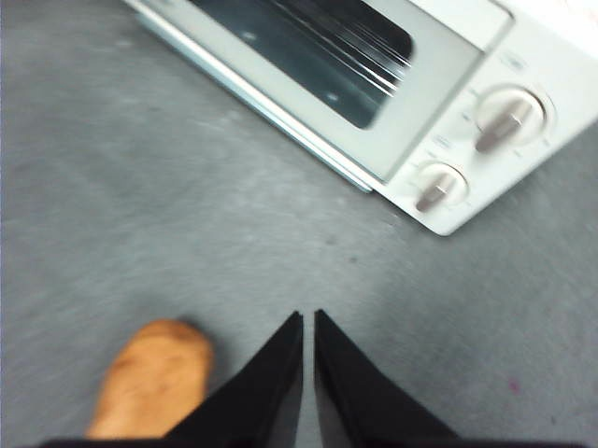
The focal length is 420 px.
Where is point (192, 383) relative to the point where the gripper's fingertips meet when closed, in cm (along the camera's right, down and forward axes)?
(-6.3, 5.7, 10.5)

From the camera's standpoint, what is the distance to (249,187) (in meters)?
0.356

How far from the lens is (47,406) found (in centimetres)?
25.6

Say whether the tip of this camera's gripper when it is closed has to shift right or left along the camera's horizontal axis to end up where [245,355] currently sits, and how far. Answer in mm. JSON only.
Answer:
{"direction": "left", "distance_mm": 44}

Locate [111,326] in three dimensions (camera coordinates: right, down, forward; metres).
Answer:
(-0.131, 0.070, 0.285)

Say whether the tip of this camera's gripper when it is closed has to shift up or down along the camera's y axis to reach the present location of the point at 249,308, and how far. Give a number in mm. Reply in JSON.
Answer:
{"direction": "down", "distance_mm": 34}

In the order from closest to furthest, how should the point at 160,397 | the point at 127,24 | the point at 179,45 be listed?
the point at 160,397
the point at 179,45
the point at 127,24

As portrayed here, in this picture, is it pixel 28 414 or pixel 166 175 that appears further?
pixel 166 175

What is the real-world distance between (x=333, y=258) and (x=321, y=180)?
0.074 m

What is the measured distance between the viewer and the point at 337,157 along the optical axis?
0.353 meters

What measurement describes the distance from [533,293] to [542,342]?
42mm

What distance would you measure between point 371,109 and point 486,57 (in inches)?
3.63

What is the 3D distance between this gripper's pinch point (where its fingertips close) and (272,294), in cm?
19.9

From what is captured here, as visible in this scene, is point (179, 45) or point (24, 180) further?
point (179, 45)

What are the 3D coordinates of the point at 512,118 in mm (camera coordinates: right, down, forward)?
(106, -54, 217)

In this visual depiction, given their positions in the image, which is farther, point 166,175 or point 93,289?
point 166,175

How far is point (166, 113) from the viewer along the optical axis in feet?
1.211

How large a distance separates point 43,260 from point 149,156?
111 millimetres

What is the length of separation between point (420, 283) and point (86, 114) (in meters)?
0.311

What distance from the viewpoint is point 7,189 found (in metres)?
0.309

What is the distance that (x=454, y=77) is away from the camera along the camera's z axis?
242 millimetres

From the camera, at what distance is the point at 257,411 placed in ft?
0.238

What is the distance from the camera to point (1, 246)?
0.291m

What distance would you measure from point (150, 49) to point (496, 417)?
0.429 m

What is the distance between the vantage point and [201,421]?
0.070 meters

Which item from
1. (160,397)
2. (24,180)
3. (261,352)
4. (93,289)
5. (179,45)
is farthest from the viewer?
(179,45)

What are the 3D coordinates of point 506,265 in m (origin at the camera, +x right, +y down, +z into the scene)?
(0.179, 0.038, 0.378)
